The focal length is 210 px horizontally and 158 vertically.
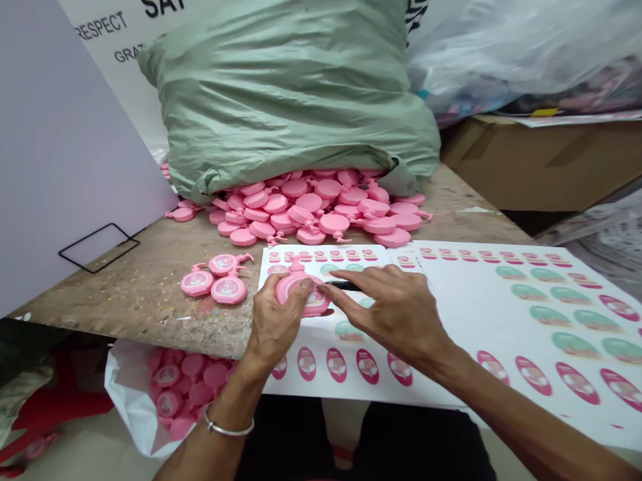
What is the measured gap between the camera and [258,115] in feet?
1.582

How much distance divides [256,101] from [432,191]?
1.912ft

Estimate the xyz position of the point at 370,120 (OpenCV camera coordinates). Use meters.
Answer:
(0.107, -0.378, 0.550)

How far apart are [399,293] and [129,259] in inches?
22.83

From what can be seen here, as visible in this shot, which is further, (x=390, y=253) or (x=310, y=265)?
(x=390, y=253)

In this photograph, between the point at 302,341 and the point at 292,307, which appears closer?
the point at 292,307

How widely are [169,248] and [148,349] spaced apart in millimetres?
424

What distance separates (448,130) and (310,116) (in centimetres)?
58.0

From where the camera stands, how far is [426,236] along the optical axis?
567mm

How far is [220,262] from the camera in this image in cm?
40.9

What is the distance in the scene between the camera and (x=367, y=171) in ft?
1.930

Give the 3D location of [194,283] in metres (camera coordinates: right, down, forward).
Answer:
(-0.243, 0.116, 0.356)

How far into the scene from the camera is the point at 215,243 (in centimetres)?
48.6

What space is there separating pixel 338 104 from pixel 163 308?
71.0cm

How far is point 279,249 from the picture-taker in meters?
0.478

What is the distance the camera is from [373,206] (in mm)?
531

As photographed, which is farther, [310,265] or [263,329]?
[310,265]

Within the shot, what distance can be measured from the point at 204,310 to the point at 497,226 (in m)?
0.683

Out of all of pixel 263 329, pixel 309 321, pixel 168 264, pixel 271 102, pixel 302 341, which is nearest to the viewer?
pixel 263 329

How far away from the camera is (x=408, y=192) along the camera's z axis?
0.625 metres

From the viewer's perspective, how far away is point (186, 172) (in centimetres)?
51.2

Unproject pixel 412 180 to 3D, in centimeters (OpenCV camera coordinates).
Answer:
(20.4, -19.2, 59.1)

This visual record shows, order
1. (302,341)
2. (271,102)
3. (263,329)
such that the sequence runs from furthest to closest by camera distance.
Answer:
(271,102) → (302,341) → (263,329)
